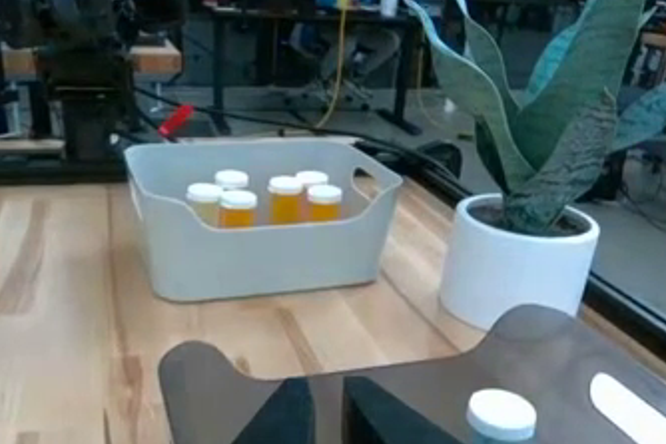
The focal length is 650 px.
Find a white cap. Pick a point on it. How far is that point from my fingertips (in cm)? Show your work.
Where the fingertips would meet: at (338, 411), depth: about 10.9 cm
White cap: at (501, 413), depth: about 25.8 cm
Ahead = object depth - fingertip depth = 25.8 - 10.9 = 14.9 cm
Right of the fingertips: about 7.9 cm
Down from the fingertips: about 2.6 cm
Distance = sqrt(ahead^2 + right^2 + down^2) = sqrt(14.9^2 + 7.9^2 + 2.6^2) = 17.1 cm
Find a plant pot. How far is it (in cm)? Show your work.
Pixel: (509, 267)
Edge pixels: (447, 253), (588, 279)
Size in pixels = sqrt((588 - 447)^2 + (279 - 253)^2) = 143 px
Actual size: about 9.5 cm
Distance = focal length * actual size / size in pixels = 650 * 9.5 / 143 = 43.2 cm
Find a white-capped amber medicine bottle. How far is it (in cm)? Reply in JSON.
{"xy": [238, 202], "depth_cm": 48.1}
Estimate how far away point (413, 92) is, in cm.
513.2
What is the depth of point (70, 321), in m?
0.435
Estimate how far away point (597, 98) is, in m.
0.351
